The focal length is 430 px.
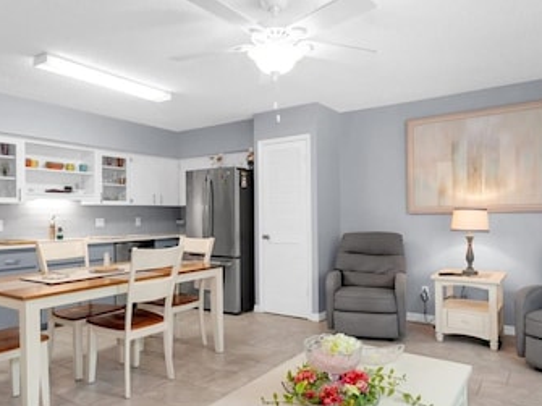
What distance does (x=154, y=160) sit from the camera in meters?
5.96

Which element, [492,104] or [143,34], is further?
[492,104]

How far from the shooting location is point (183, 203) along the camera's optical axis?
6380mm

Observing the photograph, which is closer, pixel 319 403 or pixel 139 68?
pixel 319 403

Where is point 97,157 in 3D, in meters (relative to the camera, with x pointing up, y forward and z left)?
(0.55, 5.27, 2.13)

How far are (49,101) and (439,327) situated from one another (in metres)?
4.58

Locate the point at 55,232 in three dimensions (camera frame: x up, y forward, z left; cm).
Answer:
(-34, 493, 249)

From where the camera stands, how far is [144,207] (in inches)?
242

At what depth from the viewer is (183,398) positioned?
2724 millimetres

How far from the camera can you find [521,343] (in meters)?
3.26

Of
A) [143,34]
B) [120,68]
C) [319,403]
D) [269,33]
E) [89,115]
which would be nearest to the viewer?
[319,403]

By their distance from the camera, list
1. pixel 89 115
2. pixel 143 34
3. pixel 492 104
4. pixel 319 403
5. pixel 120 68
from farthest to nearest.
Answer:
pixel 89 115
pixel 492 104
pixel 120 68
pixel 143 34
pixel 319 403

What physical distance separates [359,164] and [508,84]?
1.67m

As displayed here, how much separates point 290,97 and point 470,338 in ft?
9.73

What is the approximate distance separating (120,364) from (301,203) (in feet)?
8.15

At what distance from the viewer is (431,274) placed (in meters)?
4.56

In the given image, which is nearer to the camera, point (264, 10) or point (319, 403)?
point (319, 403)

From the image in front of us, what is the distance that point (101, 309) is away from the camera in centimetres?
317

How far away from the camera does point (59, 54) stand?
328 centimetres

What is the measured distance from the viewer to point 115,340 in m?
4.01

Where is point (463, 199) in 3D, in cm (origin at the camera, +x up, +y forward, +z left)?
(3, 437, -195)

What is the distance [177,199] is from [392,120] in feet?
10.6

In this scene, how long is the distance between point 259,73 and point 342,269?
7.19ft
